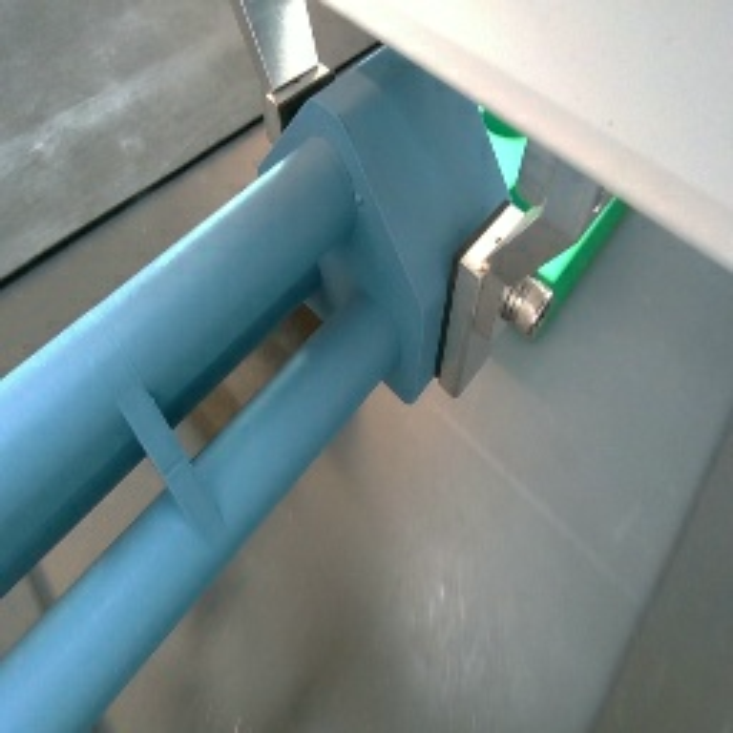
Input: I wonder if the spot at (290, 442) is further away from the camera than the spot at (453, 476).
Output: no
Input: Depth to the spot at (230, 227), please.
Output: 108 mm
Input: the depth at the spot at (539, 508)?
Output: 288 mm
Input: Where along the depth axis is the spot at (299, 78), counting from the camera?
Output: 151 mm
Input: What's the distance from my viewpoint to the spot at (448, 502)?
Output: 292 mm
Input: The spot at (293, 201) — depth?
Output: 113 mm
